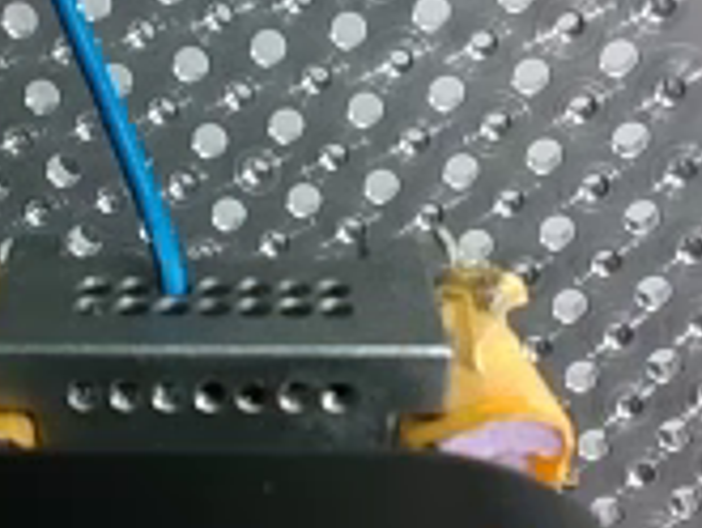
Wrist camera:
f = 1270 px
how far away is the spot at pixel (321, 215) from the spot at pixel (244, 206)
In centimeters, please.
2.0 cm.
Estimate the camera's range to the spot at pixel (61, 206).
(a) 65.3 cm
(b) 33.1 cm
(b)
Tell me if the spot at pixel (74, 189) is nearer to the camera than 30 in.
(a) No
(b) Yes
(b)
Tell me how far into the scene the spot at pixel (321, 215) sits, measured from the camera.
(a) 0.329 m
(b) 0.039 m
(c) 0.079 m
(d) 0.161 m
(a)
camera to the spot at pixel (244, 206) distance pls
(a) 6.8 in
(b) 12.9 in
(b)
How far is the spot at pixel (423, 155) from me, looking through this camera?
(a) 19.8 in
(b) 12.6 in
(b)
